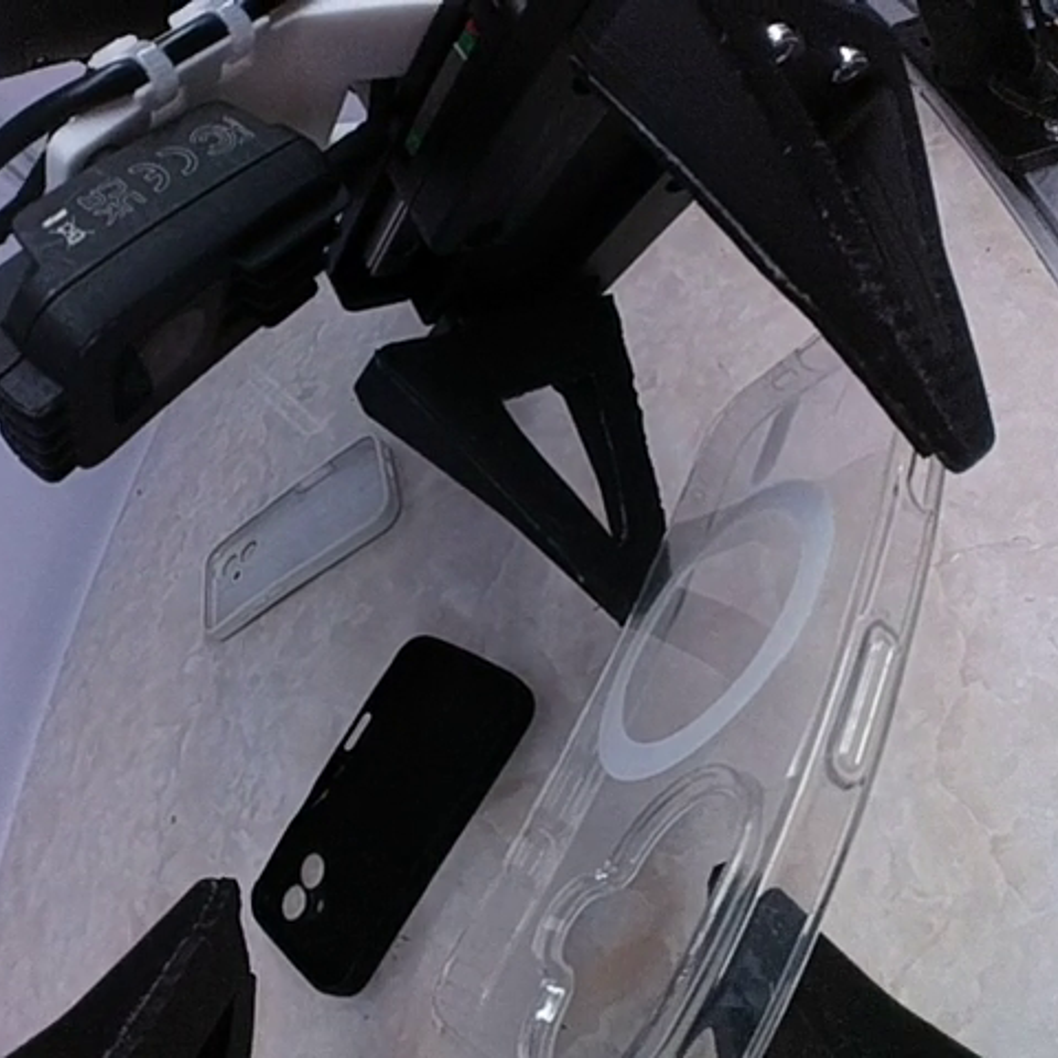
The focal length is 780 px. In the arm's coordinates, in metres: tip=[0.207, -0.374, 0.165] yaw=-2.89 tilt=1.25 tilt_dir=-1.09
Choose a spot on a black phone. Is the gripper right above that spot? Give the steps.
Black phone: pixel (446, 715)
Where the gripper would land: (769, 985)
Error right in the image ~ -0.111 m
Error up in the image ~ 0.127 m
Image right, in the arm's axes = (cos(yaw), sin(yaw)) = (cos(-2.89), sin(-2.89)) = (-0.969, -0.249)
Image up, in the arm's axes = (-sin(yaw), cos(yaw)) = (0.249, -0.969)
Move = error right * image right + error up * image up = -0.111 * (-0.969, -0.249) + 0.127 * (0.249, -0.969) = (0.139, -0.095) m
Goal = tip + move = (0.207, -0.374) + (0.139, -0.095) = (0.346, -0.469) m
Distance to move = sqrt(0.139**2 + (-0.095)**2) = 0.168 m
Lined up (within 0.02 m)? 0.168 >= 0.02, so no
